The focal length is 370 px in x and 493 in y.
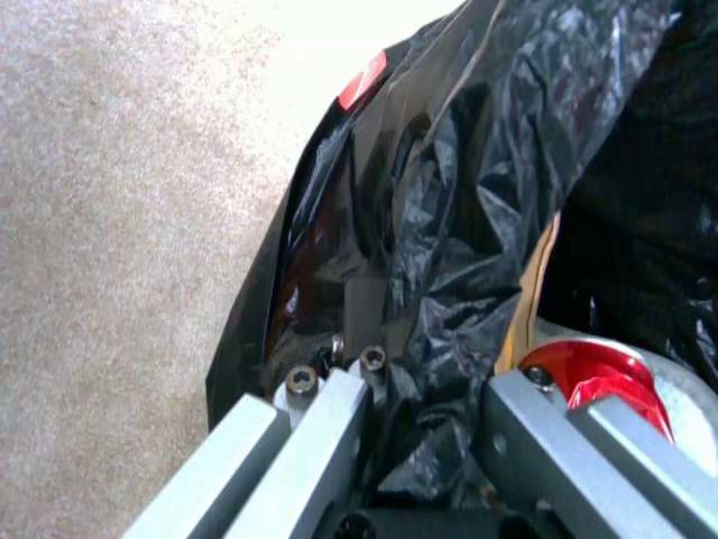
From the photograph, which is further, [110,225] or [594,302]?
[110,225]

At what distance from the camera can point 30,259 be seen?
304 mm

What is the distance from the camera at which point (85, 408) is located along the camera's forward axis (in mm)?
305

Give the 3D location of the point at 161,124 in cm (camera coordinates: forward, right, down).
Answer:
(40.1, -21.8, -12.0)

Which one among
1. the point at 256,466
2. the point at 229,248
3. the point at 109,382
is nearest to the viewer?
the point at 256,466

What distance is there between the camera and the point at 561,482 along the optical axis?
6.8cm

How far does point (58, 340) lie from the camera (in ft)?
0.995

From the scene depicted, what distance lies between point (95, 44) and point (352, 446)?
1.515 feet

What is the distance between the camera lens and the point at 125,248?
0.349 meters

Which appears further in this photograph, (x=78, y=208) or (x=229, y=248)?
(x=229, y=248)

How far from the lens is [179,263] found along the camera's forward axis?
0.373 metres

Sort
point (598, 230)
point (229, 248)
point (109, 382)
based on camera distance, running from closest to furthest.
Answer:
point (598, 230), point (109, 382), point (229, 248)

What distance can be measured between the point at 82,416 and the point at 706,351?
0.427m

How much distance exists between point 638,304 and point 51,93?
0.494 m

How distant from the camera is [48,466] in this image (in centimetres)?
28.5

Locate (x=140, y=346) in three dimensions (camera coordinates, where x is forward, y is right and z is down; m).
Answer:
(0.337, -0.203, 0.055)

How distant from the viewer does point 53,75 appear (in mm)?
354

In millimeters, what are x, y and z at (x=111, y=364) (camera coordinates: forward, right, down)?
(322, -219, 64)

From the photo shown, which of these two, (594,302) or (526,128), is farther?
(594,302)

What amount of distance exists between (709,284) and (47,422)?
1.449ft

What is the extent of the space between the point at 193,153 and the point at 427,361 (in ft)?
1.314

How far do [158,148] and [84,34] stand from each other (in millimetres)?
115

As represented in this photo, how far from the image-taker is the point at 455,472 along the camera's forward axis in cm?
8.5
